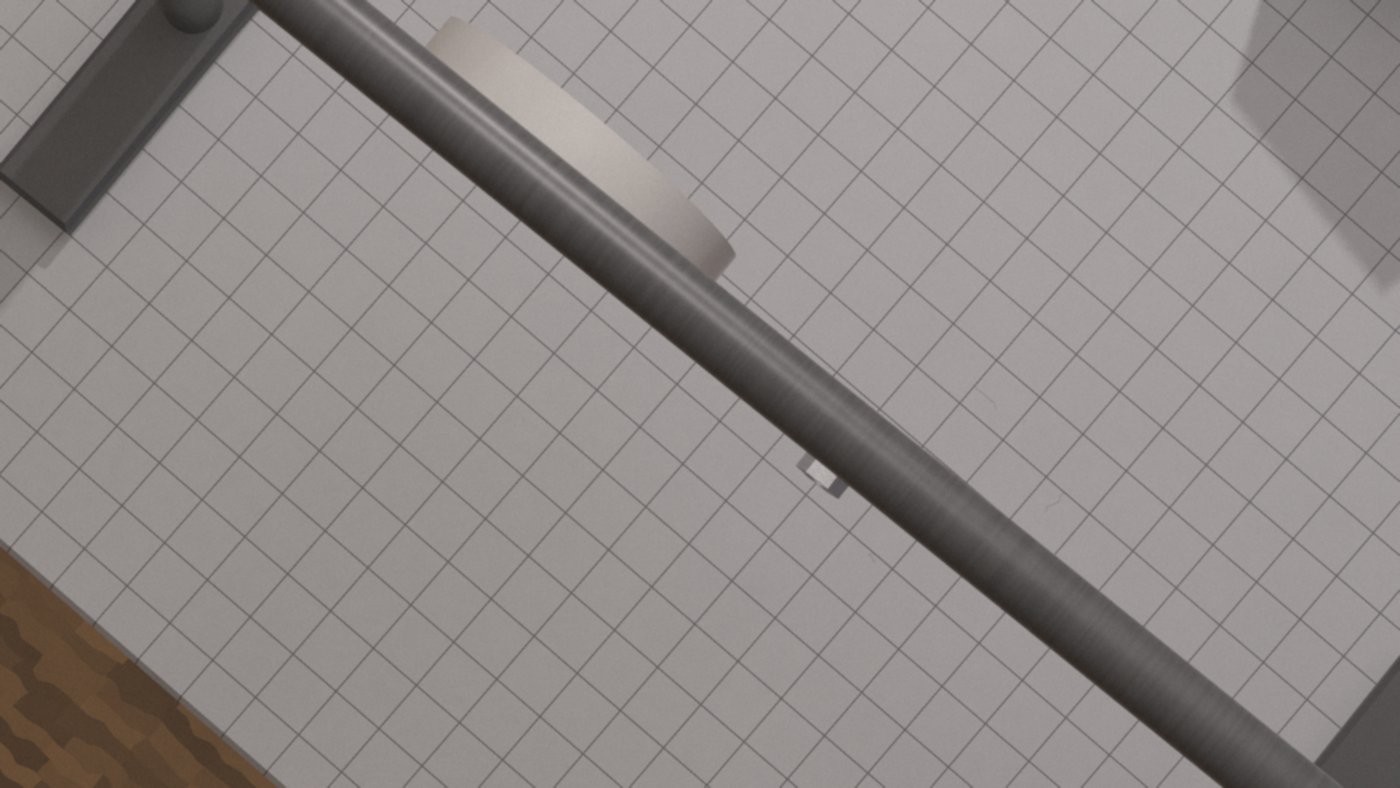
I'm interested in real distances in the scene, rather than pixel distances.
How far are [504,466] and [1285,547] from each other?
24.4 centimetres

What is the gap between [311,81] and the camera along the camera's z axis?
1503 millimetres

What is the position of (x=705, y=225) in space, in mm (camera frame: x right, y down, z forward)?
(1, -43, 1237)

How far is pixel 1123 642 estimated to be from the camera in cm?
118.9

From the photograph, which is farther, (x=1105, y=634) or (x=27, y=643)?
(x=27, y=643)

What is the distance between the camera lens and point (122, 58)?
1.492 meters

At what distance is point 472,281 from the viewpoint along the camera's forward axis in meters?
1.498

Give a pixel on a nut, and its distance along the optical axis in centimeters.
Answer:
(821, 476), 129.7 centimeters

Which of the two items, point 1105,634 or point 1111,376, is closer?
point 1105,634

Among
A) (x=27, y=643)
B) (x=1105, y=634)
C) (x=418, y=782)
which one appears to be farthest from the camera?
(x=27, y=643)

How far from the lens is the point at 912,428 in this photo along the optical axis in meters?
1.494

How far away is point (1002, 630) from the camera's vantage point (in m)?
1.488

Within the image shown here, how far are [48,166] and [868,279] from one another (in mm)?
257

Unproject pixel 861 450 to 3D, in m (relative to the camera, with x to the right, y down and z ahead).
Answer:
(0.040, 0.014, 1.193)

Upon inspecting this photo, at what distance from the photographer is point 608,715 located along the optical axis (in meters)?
1.486

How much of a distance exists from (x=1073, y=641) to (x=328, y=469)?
1.209 ft

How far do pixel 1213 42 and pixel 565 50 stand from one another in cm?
20.3

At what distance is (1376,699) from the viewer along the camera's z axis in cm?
147.4
